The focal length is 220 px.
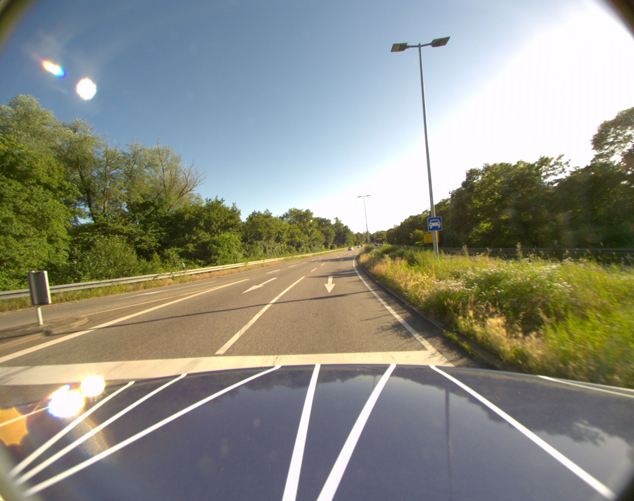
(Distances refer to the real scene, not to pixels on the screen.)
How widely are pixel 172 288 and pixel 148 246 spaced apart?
15.2 metres

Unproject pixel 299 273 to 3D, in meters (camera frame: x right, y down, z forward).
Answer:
(-1.37, 1.50, 16.12)

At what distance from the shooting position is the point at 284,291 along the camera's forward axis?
30.0 feet

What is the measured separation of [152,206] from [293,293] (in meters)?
27.7

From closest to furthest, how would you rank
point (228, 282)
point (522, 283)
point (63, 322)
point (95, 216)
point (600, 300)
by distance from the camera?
point (600, 300), point (522, 283), point (63, 322), point (228, 282), point (95, 216)

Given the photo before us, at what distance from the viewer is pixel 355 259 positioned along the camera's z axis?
28490 mm

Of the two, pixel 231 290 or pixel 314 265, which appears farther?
pixel 314 265

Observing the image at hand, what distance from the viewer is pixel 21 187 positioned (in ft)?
40.3

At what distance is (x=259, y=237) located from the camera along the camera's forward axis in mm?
34008

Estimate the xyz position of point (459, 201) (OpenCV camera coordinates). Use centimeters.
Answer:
(2829, -1026, 4466)

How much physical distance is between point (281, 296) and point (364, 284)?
159 inches

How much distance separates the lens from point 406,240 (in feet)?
245

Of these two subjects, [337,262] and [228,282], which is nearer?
[228,282]

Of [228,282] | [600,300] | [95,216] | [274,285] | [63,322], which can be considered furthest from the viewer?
[95,216]

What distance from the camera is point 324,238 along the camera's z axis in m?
77.0

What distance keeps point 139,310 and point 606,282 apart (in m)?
12.1

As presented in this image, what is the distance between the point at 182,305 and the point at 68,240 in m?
23.3

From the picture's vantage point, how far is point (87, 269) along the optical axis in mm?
15206

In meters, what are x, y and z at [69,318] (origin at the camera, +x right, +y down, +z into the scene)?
(-7.69, 2.01, 6.88)

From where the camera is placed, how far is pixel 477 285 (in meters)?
5.14

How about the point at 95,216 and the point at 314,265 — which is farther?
the point at 95,216

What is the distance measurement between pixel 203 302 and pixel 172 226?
31.1 metres

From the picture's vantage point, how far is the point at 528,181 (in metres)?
19.1
